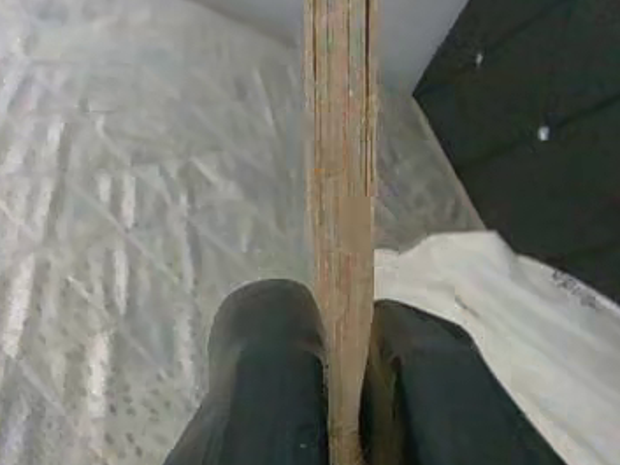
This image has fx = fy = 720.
(1) Tell me how far into the scene the surface at [589, 411] sits, measured from the camera.
Solution: 55.0 centimeters.
(2) distance from camera to the surface at [436, 413]?
Solution: 6.8 centimeters.
(3) With the surface at [545, 325] as zero, what's the depth of the surface at [162, 53]?
Solution: 39.4 centimeters.
